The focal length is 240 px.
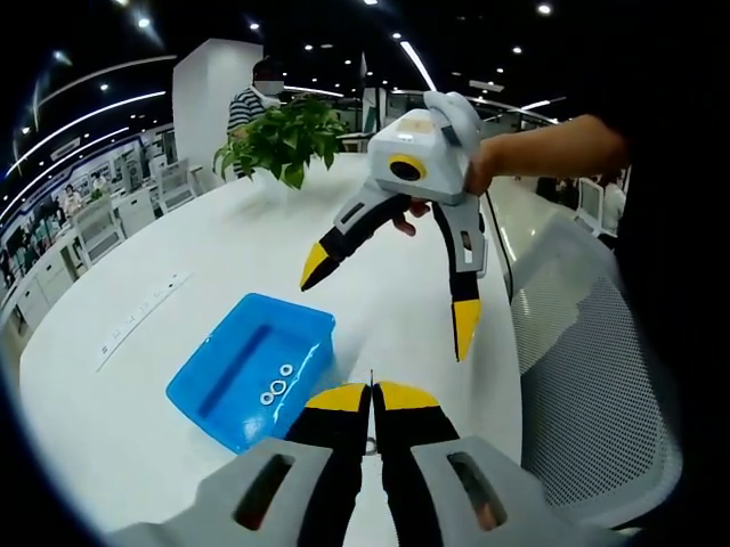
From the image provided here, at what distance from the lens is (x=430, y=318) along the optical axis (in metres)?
0.319

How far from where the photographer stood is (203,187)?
88.48 inches

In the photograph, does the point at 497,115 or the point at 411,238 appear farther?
the point at 497,115

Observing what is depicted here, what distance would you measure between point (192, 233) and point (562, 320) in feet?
2.861

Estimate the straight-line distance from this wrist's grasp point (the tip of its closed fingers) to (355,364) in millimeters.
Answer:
151

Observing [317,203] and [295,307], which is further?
[317,203]

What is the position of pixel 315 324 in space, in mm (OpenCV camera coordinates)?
(-61, 54, 256)

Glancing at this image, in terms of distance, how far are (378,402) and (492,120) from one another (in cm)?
645.2

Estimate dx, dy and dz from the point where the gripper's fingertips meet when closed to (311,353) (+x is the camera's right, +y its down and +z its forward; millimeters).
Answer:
(-57, 14, 93)

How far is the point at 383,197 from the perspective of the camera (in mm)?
208

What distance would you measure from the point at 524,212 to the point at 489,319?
3770mm

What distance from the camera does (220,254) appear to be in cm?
45.0

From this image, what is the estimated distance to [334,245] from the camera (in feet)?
0.721

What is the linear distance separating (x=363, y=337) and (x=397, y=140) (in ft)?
0.741

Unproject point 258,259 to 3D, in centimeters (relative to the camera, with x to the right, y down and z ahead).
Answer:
(-21.9, -3.1, 43.4)

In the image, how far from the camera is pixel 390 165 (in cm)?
15.7

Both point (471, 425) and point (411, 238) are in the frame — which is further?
point (411, 238)

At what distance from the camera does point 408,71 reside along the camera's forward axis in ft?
12.479

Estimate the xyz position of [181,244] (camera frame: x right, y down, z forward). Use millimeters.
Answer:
(-501, -81, 494)

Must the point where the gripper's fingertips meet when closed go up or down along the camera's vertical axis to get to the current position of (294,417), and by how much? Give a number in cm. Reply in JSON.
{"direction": "down", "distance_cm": 7.5}

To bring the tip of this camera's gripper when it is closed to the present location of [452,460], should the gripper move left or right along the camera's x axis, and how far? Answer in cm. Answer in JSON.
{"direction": "right", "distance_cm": 2.0}

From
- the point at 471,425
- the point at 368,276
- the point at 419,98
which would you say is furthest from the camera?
the point at 419,98

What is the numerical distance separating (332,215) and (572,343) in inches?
23.06

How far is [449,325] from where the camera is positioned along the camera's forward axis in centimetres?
30.8

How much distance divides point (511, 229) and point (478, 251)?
9.744 ft

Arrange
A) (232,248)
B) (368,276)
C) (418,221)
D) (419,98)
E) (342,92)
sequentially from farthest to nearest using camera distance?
(419,98), (342,92), (418,221), (232,248), (368,276)

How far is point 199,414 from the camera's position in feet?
0.571
